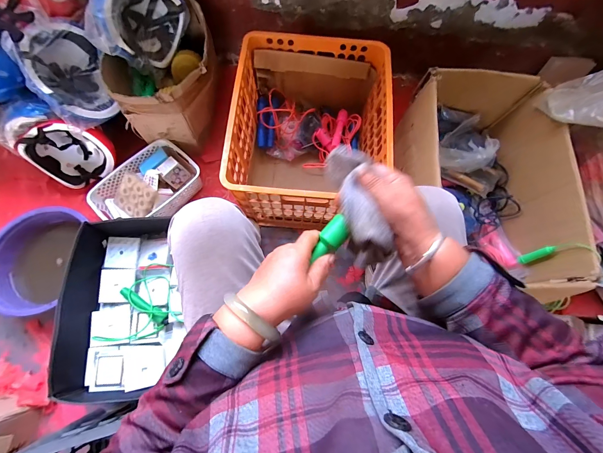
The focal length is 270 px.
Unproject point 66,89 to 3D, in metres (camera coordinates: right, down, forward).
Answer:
(-0.656, -0.382, 0.745)

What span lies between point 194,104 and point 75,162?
47.1cm

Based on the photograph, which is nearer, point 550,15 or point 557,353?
point 557,353

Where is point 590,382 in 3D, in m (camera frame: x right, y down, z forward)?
(0.250, 0.135, 0.233)

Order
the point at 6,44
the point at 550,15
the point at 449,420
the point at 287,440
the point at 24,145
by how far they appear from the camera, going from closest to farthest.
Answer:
the point at 449,420, the point at 287,440, the point at 6,44, the point at 24,145, the point at 550,15

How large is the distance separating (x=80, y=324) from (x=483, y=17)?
1.491 meters

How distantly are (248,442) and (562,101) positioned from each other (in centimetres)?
94.2

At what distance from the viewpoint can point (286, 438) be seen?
0.197m

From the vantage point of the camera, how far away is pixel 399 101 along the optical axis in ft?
3.637

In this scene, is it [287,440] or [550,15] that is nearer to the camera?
[287,440]

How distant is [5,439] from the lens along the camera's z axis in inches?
22.44

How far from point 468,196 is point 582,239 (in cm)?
28.4

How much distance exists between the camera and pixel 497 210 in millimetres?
810

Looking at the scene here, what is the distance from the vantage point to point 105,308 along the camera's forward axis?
2.336ft

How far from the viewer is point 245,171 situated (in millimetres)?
792

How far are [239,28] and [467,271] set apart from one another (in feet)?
3.302

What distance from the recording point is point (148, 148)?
85.9cm

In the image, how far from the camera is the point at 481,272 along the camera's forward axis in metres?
0.286

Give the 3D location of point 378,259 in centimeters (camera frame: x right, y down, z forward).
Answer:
(9.6, 4.1, 33.4)

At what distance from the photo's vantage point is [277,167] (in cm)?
93.1

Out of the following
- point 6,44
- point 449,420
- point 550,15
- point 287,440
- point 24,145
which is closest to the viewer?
point 449,420

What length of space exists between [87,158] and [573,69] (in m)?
1.774

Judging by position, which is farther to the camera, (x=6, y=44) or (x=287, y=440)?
(x=6, y=44)
